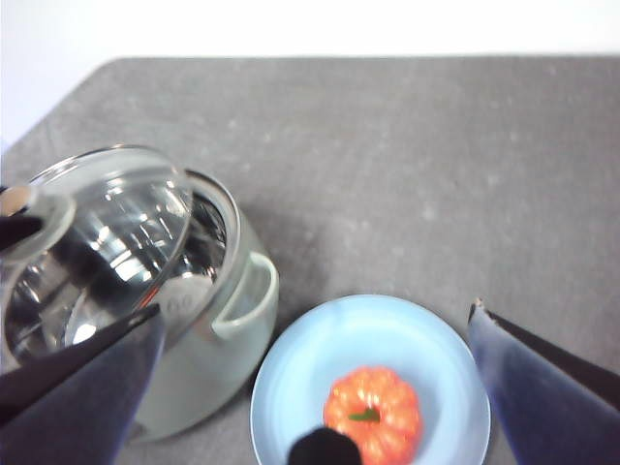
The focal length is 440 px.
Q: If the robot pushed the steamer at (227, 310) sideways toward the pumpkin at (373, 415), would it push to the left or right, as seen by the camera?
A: right
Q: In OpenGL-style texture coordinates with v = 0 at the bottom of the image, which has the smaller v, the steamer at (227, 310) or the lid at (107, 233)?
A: the steamer
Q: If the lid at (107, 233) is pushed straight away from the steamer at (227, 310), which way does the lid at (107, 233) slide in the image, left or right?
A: left
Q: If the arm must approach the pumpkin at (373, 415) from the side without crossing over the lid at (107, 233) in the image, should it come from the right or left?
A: right
